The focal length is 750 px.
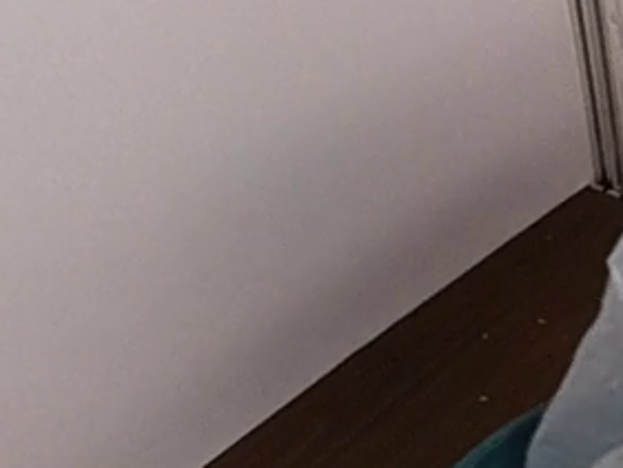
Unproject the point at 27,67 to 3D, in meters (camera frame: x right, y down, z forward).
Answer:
(-0.223, -0.131, 0.552)

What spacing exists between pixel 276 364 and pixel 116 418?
172 millimetres

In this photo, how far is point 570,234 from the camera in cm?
82.6

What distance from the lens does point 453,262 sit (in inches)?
32.58

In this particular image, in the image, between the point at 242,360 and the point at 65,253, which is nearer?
the point at 65,253

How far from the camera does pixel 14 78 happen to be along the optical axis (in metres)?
0.549

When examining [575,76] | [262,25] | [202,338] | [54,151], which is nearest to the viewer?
[54,151]

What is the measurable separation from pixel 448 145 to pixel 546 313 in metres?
0.204

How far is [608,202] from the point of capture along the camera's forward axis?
2.784 ft

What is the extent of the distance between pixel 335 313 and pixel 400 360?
8.2cm

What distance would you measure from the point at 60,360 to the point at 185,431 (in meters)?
0.153

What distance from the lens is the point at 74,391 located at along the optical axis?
0.646 meters

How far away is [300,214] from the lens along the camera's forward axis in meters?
0.712

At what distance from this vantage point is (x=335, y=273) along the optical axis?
753 mm

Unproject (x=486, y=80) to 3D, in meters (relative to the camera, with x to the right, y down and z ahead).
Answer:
(0.182, -0.166, 0.775)

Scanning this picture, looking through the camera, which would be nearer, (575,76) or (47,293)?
(47,293)

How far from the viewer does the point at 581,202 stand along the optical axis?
0.868 metres

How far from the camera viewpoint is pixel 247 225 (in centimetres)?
68.8

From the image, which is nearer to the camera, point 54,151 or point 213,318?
point 54,151

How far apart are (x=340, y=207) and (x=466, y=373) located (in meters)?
0.203

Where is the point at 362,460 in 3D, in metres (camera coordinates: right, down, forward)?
(0.043, 0.205, 0.659)

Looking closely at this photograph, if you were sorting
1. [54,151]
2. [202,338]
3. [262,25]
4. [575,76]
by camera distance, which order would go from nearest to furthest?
1. [54,151]
2. [262,25]
3. [202,338]
4. [575,76]

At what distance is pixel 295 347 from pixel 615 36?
503mm
